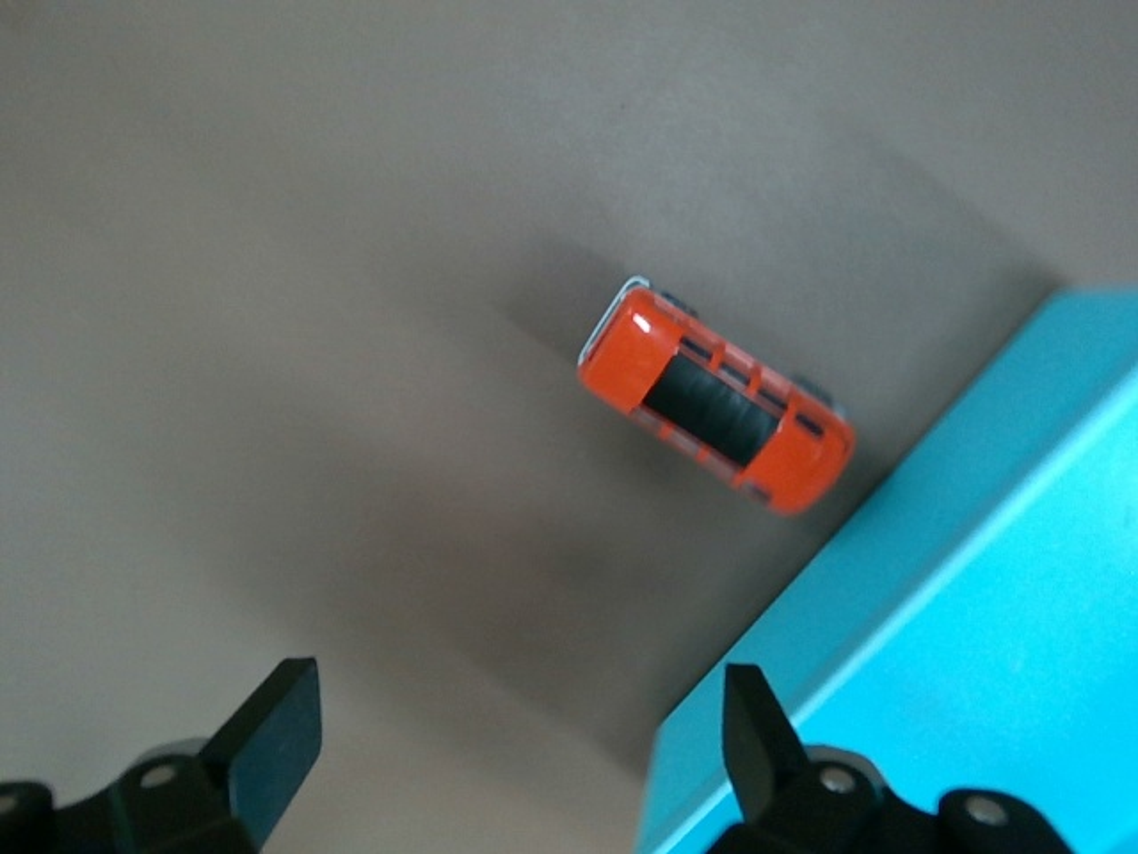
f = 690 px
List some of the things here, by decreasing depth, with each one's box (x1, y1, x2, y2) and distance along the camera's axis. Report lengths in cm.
1. blue box: [637, 290, 1138, 854]; 33.6 cm
2. orange toy van: [578, 276, 855, 514]; 27.0 cm

